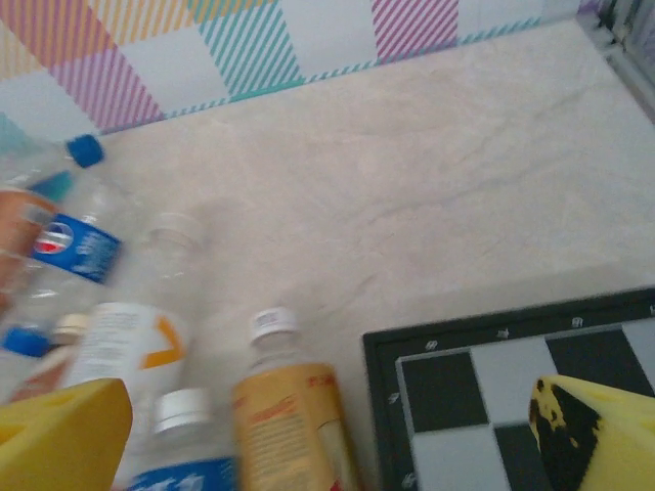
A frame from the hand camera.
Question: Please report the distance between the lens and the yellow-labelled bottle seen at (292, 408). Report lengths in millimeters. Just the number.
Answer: 203

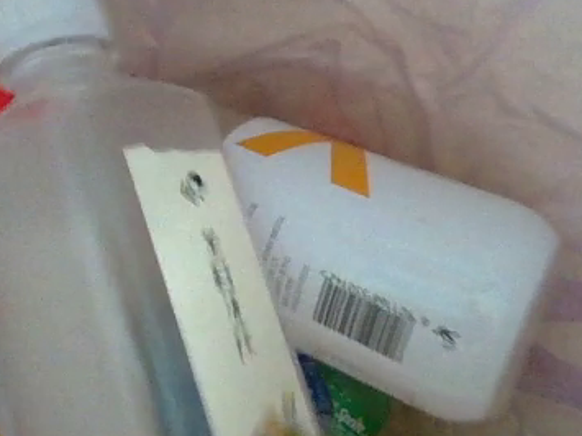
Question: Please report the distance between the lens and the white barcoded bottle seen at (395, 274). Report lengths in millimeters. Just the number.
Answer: 164

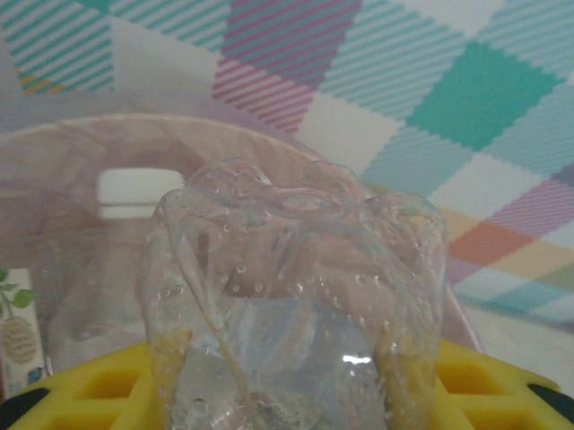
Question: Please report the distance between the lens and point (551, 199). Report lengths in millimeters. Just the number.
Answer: 389

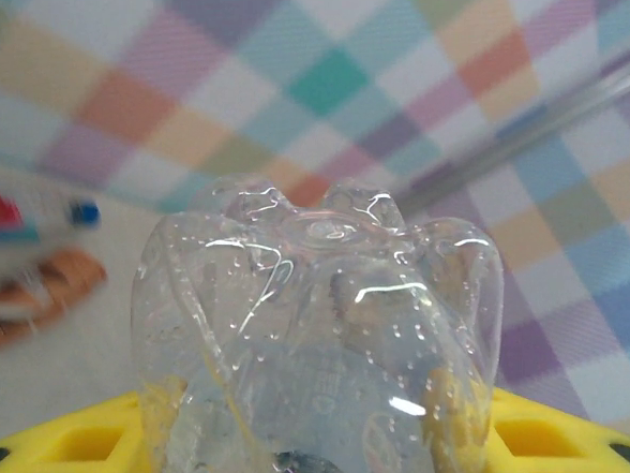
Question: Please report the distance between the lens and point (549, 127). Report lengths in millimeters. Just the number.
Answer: 741

